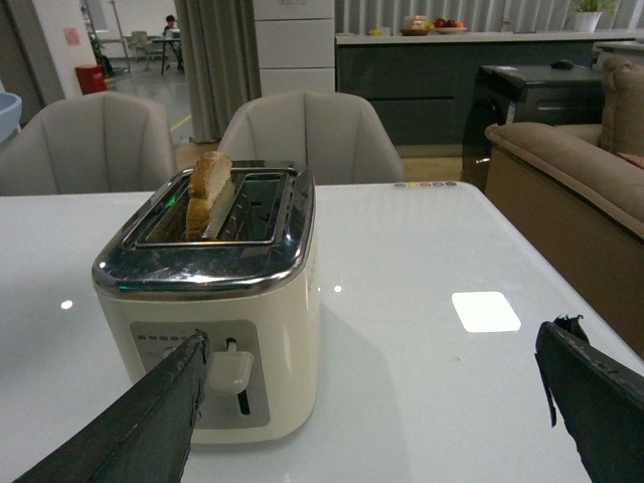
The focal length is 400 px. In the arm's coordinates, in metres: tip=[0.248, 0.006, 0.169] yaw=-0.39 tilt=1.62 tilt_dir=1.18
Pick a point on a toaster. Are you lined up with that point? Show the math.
Toaster: pixel (243, 286)
Spot straight below the gripper: below the image
Offset right in the image ~ -0.060 m
Offset up in the image ~ 0.129 m
Image right, in the arm's axes = (cos(yaw), sin(yaw)) = (cos(-0.39), sin(-0.39)) = (0.925, -0.380)
Image up, in the arm's axes = (-sin(yaw), cos(yaw)) = (0.380, 0.925)
Move = offset right * image right + offset up * image up = -0.060 * (0.925, -0.380) + 0.129 * (0.380, 0.925) = (-0.006, 0.142) m
New position = tip + move = (0.248, 0.006) + (-0.006, 0.142) = (0.242, 0.148) m
Length of the move = sqrt((-0.006)**2 + 0.142**2) = 0.142 m
Lined up (within 0.02 m)? 0.142 >= 0.02, so no
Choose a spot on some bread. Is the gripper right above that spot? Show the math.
Bread: pixel (211, 173)
Spot straight below the gripper: below the image
Offset right in the image ~ -0.104 m
Offset up in the image ~ 0.246 m
Image right, in the arm's axes = (cos(yaw), sin(yaw)) = (cos(-0.39), sin(-0.39)) = (0.925, -0.380)
Image up, in the arm's axes = (-sin(yaw), cos(yaw)) = (0.380, 0.925)
Move = offset right * image right + offset up * image up = -0.104 * (0.925, -0.380) + 0.246 * (0.380, 0.925) = (-0.003, 0.267) m
New position = tip + move = (0.248, 0.006) + (-0.003, 0.267) = (0.245, 0.273) m
Length of the move = sqrt((-0.003)**2 + 0.267**2) = 0.267 m
Lined up (within 0.02 m)? 0.267 >= 0.02, so no
